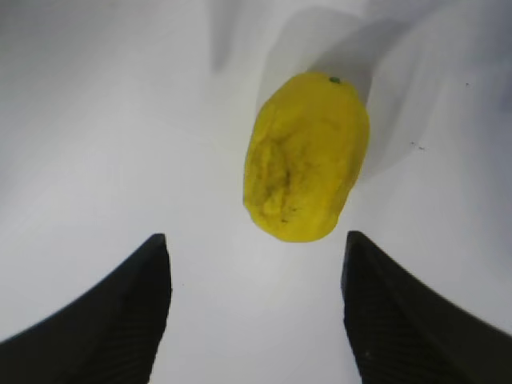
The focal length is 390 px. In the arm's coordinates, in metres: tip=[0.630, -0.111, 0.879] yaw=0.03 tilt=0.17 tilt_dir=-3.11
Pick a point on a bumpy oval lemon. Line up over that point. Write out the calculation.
Bumpy oval lemon: at (308, 144)
Where the gripper would land: (268, 200)
Error right in the image ~ 0.015 m
Error up in the image ~ 0.025 m
Image right, in the arm's axes = (cos(yaw), sin(yaw)) = (cos(0.03), sin(0.03)) = (1.000, 0.030)
Image up, in the arm's axes = (-sin(yaw), cos(yaw)) = (-0.030, 1.000)
Move = error right * image right + error up * image up = 0.015 * (1.000, 0.030) + 0.025 * (-0.030, 1.000) = (0.014, 0.025) m
New position = tip + move = (0.630, -0.111) + (0.014, 0.025) = (0.644, -0.086) m
Length of the move = sqrt(0.014**2 + 0.025**2) = 0.029 m
Lined up to begin with (within 0.02 m)? 0.029 >= 0.02, so no
